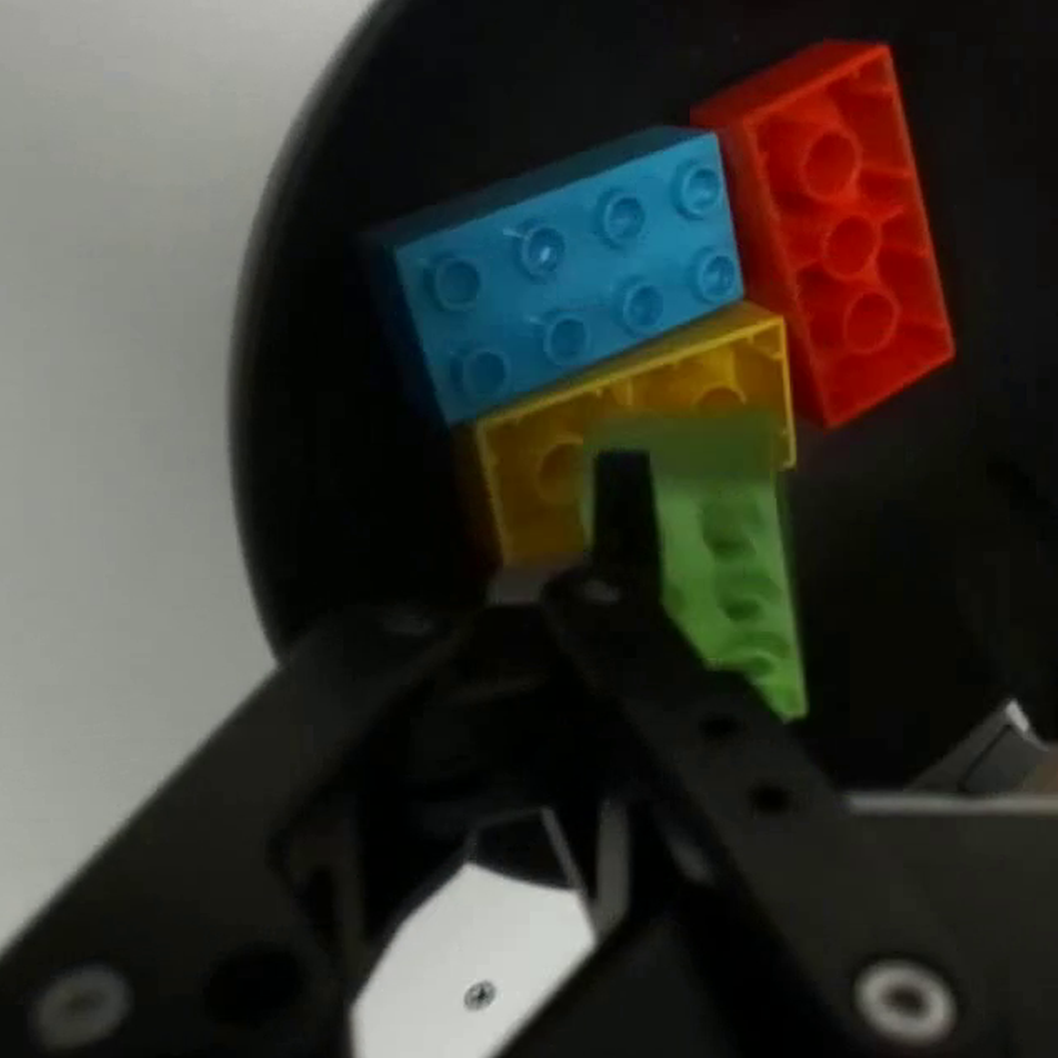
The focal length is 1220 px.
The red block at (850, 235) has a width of 3 centimeters.
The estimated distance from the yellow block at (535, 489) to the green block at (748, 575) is 4 centimeters.
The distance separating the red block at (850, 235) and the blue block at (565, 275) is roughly 5 centimeters.
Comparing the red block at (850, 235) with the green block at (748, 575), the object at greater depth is the red block.
